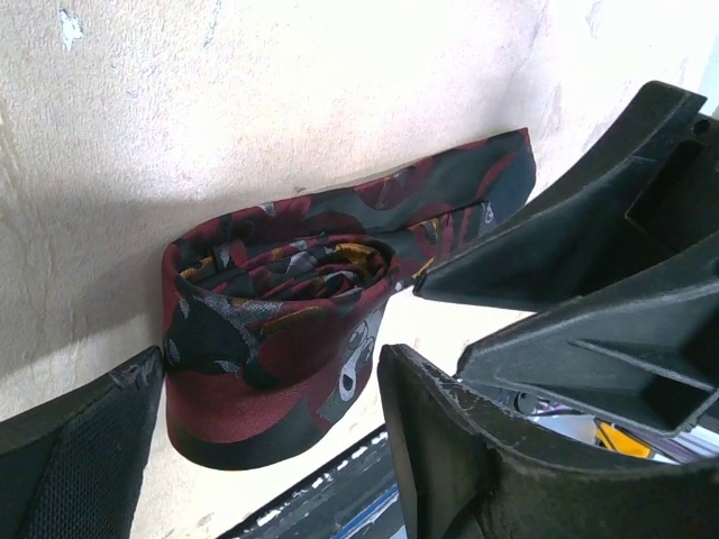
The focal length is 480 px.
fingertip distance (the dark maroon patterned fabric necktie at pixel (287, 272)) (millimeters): 42
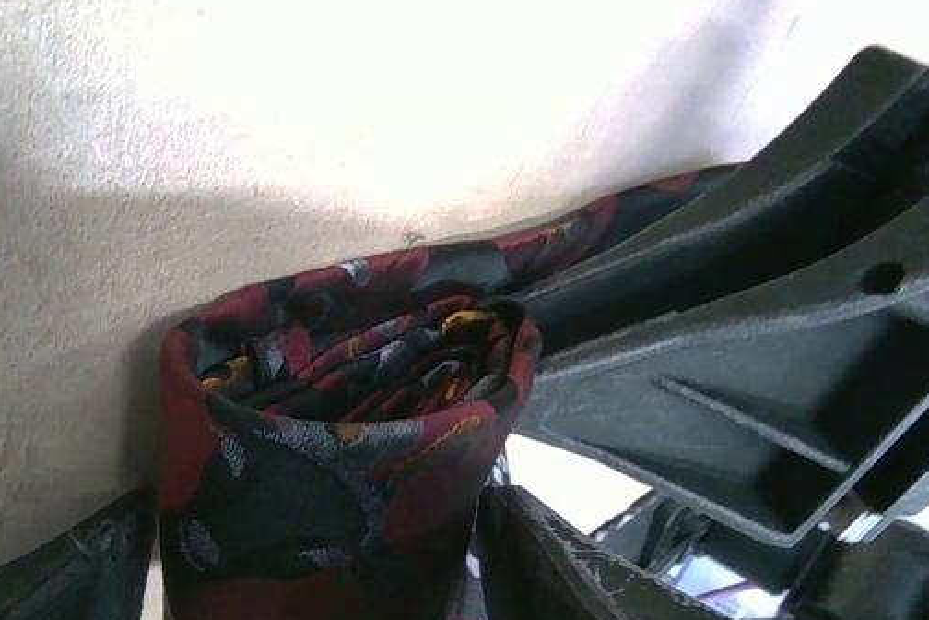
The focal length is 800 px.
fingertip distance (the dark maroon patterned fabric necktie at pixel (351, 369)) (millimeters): 25
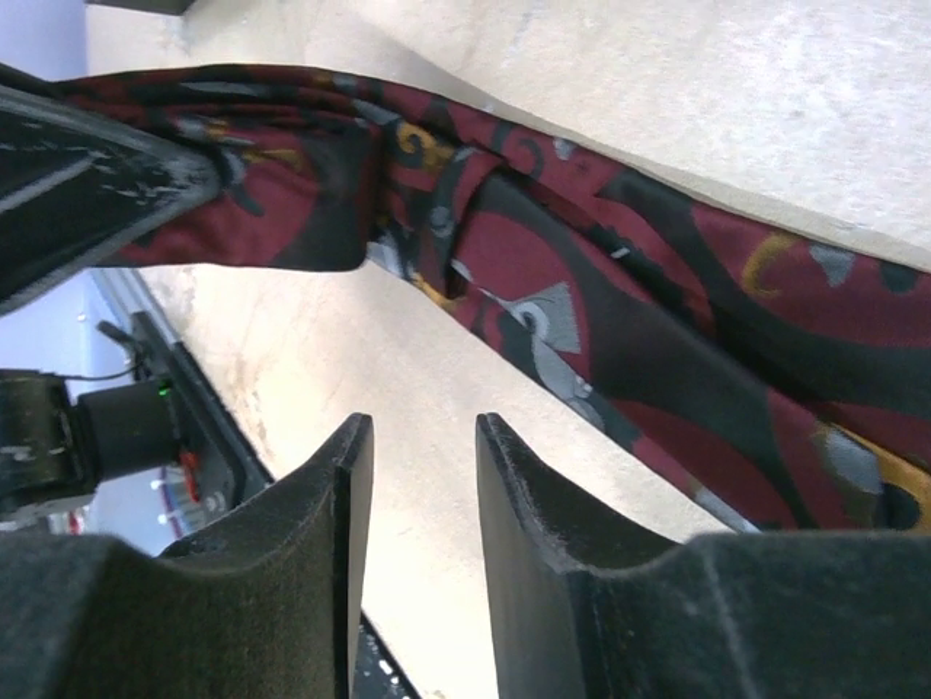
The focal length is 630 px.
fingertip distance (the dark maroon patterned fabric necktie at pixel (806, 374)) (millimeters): 84
